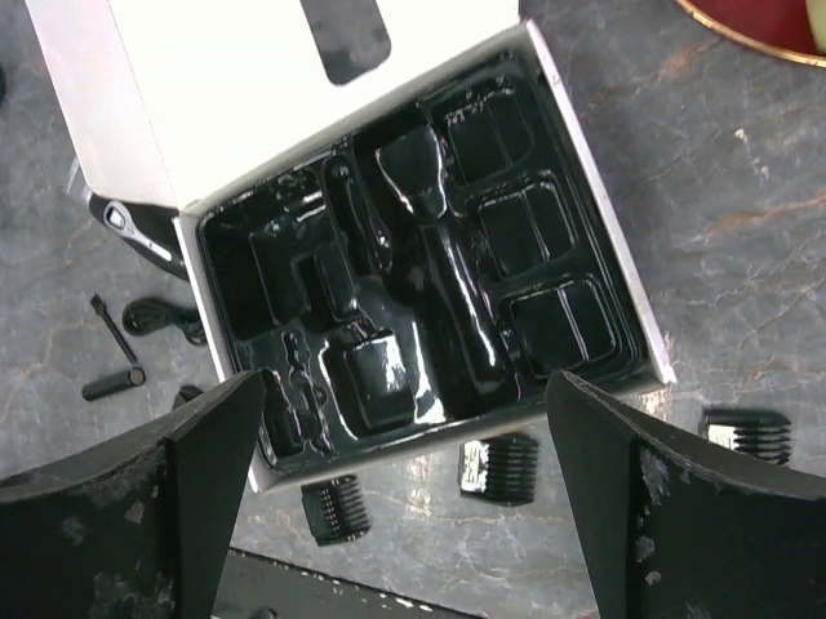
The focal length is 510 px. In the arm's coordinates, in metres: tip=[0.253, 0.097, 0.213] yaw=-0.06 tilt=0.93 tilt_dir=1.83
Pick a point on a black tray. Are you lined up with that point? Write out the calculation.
Black tray: at (403, 319)
Spot straight below the gripper: (507, 346)
Error right in the image ≈ -0.064 m
Error up in the image ≈ 0.015 m
Image right, in the arm's axes = (cos(yaw), sin(yaw)) = (cos(-0.06), sin(-0.06)) = (0.998, -0.060)
Image up, in the arm's axes = (-sin(yaw), cos(yaw)) = (0.060, 0.998)
Move = error right × image right + error up × image up = -0.064 × (0.998, -0.060) + 0.015 × (0.060, 0.998) = (-0.063, 0.019) m
Goal = tip + move = (0.253, 0.097) + (-0.063, 0.019) = (0.190, 0.116) m
Distance to move = √((-0.063)² + 0.019²) = 0.066 m
Lined up (within 0.02 m)? 0.066 ≥ 0.02, so no
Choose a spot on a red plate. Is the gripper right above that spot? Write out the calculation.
Red plate: at (772, 26)
Spot straight below the gripper: (507, 346)
Error right in the image ≈ 0.136 m
Error up in the image ≈ 0.172 m
Image right, in the arm's axes = (cos(yaw), sin(yaw)) = (cos(-0.06), sin(-0.06)) = (0.998, -0.060)
Image up, in the arm's axes = (-sin(yaw), cos(yaw)) = (0.060, 0.998)
Move = error right × image right + error up × image up = 0.136 × (0.998, -0.060) + 0.172 × (0.060, 0.998) = (0.146, 0.163) m
Goal = tip + move = (0.253, 0.097) + (0.146, 0.163) = (0.399, 0.260) m
Distance to move = √(0.146² + 0.163²) = 0.219 m
Lined up (within 0.02 m)? 0.219 ≥ 0.02, so no
